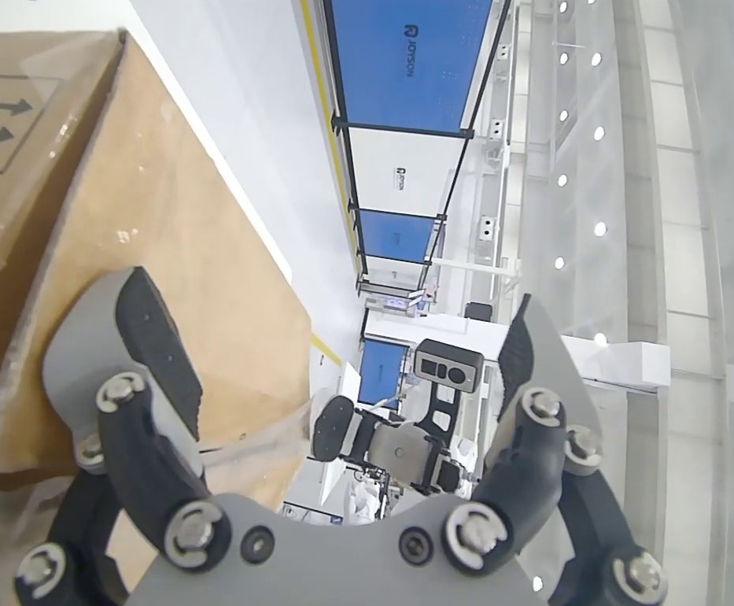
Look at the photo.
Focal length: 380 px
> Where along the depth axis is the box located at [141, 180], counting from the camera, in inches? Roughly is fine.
4 inches
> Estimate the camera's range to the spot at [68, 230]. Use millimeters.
86 millimeters
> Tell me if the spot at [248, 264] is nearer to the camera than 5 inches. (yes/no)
no
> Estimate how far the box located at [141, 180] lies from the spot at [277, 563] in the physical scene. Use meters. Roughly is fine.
0.11 meters
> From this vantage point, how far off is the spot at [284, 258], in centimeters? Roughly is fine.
265 centimeters
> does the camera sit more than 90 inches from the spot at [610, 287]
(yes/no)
yes
